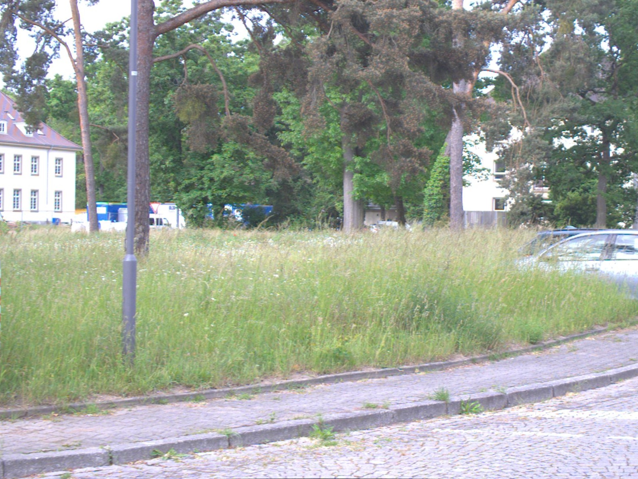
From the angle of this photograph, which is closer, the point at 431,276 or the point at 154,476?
the point at 154,476

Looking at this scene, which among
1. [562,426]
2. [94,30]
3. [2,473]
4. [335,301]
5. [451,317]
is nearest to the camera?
[2,473]

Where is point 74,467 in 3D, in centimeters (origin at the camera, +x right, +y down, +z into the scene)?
(-155, 144, 869)

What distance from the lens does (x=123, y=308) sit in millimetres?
13208

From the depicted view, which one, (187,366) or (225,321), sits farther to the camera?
(225,321)

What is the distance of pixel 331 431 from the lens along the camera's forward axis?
1017cm

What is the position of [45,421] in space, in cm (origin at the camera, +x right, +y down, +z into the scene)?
(-201, 132, 1003)

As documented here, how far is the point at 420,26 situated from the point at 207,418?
12983 mm

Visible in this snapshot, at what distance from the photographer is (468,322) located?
14.9m

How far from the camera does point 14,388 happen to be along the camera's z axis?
10324 mm

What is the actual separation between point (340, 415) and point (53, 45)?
227 ft

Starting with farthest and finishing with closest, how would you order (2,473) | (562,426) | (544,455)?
(562,426)
(544,455)
(2,473)

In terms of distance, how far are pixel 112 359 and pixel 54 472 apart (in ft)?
8.63

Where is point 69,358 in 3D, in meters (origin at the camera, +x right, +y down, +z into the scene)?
(-2.00, 0.95, 10.98)

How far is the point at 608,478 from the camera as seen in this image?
8472mm

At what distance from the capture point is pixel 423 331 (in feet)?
45.9

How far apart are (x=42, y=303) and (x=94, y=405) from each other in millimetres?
2233

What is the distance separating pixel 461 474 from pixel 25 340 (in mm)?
3845

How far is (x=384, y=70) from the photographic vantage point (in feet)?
72.5

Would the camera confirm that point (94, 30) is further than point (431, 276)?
Yes

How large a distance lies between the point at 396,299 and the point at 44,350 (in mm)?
4488

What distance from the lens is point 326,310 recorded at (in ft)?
44.1

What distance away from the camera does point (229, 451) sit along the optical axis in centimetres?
948
